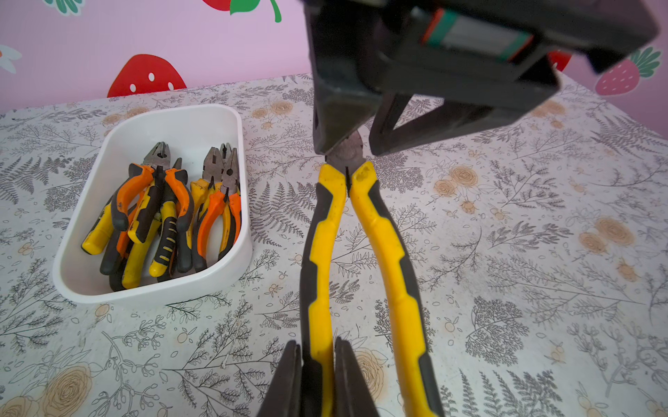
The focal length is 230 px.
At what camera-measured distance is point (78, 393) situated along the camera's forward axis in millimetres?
202

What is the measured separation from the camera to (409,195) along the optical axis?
31.6cm

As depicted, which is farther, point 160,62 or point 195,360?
point 160,62

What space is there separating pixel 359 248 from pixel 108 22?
0.535 meters

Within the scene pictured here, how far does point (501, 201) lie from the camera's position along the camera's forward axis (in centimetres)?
31.3

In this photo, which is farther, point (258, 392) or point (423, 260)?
point (423, 260)

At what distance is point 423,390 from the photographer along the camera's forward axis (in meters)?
0.071

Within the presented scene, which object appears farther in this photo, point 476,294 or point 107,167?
point 107,167

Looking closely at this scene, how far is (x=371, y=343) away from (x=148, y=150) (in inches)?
14.58

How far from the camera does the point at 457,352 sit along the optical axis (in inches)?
8.55

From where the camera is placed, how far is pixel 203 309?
240 mm

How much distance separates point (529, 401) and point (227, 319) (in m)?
0.280

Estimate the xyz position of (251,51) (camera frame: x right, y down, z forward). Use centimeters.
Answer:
(-14.9, -30.8, 46.5)

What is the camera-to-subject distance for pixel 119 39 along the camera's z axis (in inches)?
15.99

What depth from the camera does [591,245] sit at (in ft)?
0.911

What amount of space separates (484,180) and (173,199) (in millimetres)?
407

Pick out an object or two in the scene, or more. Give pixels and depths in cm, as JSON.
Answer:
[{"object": "white storage box", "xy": [181, 123], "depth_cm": 32.7}]

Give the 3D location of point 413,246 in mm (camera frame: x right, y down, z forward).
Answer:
(103, 34, 276)
